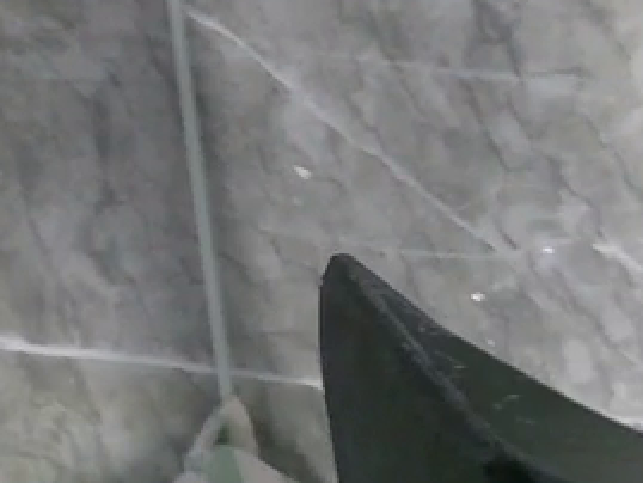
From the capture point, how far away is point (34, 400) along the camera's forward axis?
22.6 cm

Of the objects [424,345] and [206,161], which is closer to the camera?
[424,345]

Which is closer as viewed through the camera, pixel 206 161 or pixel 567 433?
pixel 567 433

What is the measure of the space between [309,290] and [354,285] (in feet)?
0.30

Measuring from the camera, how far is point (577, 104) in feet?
0.70

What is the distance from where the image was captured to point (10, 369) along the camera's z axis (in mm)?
225

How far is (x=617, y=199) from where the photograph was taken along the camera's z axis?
21.6 cm

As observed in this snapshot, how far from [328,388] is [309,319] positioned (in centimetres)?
7.3

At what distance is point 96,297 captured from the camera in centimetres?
22.2

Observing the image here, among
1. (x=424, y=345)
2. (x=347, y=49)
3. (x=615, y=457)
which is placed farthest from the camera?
(x=347, y=49)

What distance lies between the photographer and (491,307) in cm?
22.0

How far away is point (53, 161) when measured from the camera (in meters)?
0.22

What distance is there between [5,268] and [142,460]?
0.06 m

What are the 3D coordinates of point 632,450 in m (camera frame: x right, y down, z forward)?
(0.024, 0.016, 0.080)

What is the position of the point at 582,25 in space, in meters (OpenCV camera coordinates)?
(0.056, -0.048, 0.212)

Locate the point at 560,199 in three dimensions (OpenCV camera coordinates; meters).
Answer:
(0.052, -0.010, 0.217)

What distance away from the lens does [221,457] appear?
218 millimetres

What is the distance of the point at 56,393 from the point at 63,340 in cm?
1.3

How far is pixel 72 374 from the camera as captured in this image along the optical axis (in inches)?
8.86

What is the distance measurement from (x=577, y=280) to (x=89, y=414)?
117mm

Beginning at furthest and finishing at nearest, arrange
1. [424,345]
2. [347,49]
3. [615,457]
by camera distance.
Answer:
1. [347,49]
2. [424,345]
3. [615,457]

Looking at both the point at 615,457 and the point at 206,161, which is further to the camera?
the point at 206,161

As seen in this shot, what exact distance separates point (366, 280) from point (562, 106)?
0.10m
